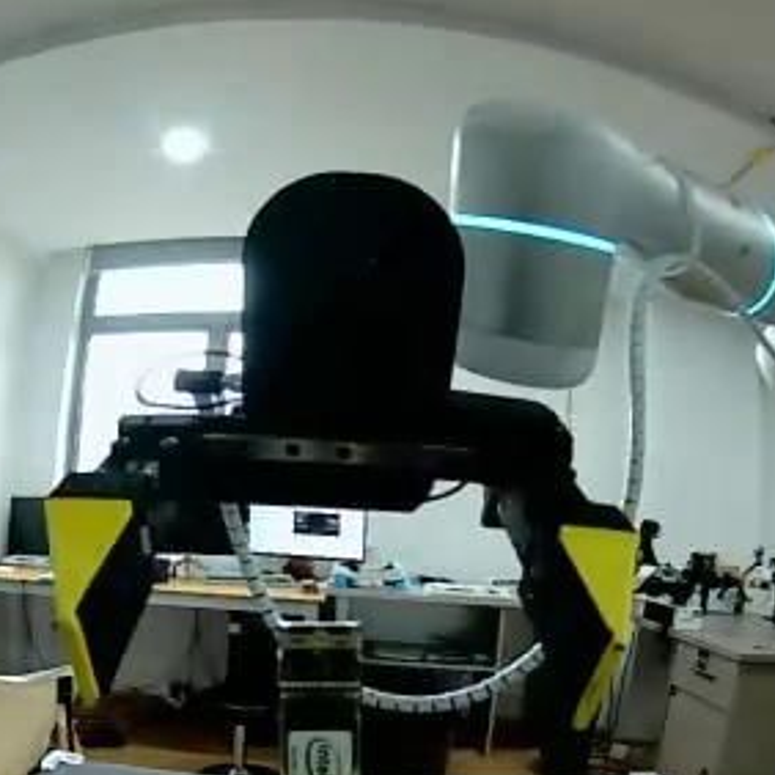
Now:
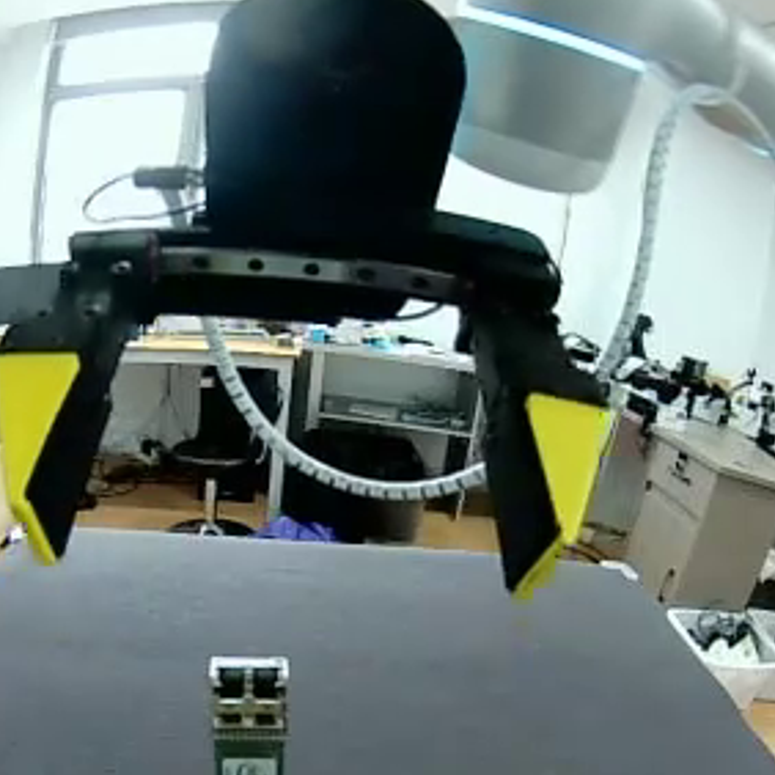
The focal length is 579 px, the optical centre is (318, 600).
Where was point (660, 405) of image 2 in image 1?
[676, 607]
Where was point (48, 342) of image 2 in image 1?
moved
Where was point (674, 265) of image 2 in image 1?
[670, 461]
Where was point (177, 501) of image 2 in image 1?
[205, 746]
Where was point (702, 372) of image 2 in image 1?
[711, 564]
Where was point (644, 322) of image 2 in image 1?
[650, 526]
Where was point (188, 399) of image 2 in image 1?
[216, 645]
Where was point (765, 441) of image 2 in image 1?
out of view
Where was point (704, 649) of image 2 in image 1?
out of view
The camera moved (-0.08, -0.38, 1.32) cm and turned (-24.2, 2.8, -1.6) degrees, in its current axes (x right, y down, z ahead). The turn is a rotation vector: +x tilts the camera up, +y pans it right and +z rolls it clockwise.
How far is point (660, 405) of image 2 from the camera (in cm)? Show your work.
Match in image 1: (676, 607)
Lens distortion: too large to triangulate
Estimated depth ≈ 169.9 cm
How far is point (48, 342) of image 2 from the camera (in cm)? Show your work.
Match in image 1: it moved, so can't triangulate
Estimated depth ≈ 10.5 cm
